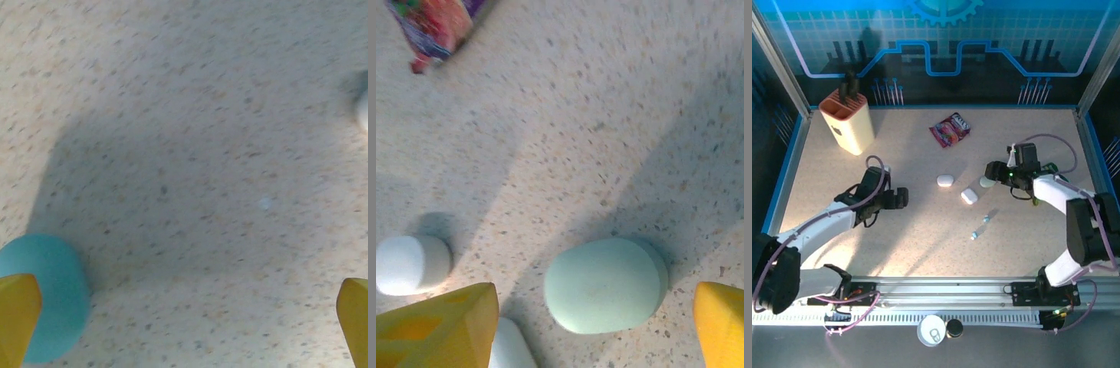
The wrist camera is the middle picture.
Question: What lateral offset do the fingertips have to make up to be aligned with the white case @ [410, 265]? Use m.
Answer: left by 0.12m

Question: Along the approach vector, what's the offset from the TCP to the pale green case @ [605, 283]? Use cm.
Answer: 3cm

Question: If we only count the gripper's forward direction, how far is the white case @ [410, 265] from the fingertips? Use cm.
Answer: 8cm

